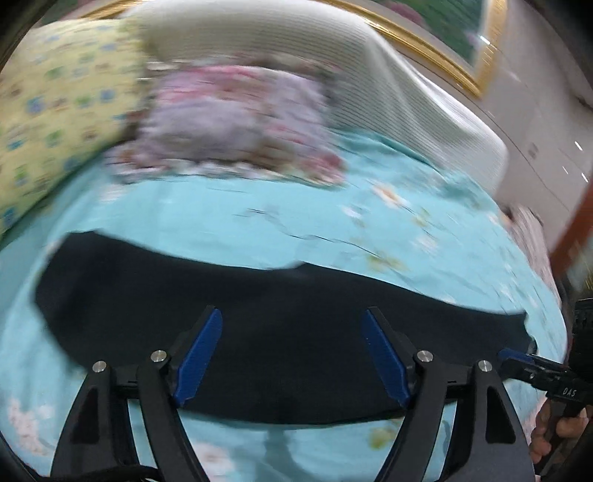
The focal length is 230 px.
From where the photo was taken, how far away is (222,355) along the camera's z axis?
0.166m

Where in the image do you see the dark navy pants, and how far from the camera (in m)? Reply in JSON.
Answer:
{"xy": [259, 319], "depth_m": 0.195}

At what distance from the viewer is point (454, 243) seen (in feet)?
1.363

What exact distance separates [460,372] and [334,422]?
0.141m

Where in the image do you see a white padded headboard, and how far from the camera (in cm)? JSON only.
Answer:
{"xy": [371, 67], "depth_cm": 38.7}

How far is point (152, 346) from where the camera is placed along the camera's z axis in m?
0.155

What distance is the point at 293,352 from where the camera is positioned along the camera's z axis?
0.182 meters

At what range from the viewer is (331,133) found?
1.559ft

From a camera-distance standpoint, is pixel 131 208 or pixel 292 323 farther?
pixel 131 208

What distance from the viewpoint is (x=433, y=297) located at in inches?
11.78

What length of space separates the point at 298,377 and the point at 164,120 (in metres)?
0.436

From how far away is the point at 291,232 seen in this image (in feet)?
1.037

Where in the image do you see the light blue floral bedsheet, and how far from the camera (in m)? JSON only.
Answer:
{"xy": [304, 211], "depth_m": 0.353}

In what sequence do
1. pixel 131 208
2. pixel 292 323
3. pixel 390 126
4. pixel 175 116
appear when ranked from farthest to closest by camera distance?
pixel 390 126, pixel 175 116, pixel 131 208, pixel 292 323

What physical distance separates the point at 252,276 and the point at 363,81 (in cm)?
50.5

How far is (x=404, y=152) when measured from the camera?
1.814 feet

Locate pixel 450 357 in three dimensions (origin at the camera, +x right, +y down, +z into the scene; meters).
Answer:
(0.200, 0.135, 0.213)

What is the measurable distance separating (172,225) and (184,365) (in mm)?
240

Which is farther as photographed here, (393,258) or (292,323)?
(393,258)

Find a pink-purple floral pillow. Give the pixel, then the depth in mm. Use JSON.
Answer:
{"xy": [237, 119], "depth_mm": 349}

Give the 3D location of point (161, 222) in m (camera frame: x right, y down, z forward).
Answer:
(-0.171, -0.037, 0.264)
